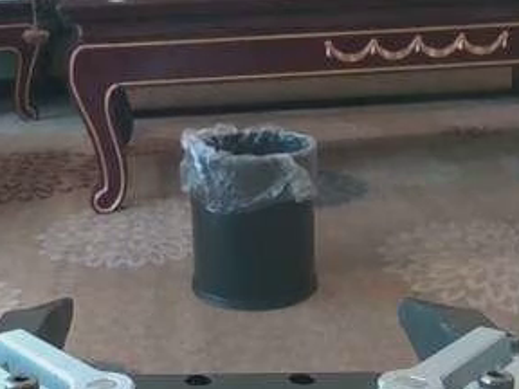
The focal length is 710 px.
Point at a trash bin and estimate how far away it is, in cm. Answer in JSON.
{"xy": [249, 177], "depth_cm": 113.1}
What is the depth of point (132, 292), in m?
1.288
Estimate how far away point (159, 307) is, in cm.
122.4
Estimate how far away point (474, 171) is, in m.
1.954
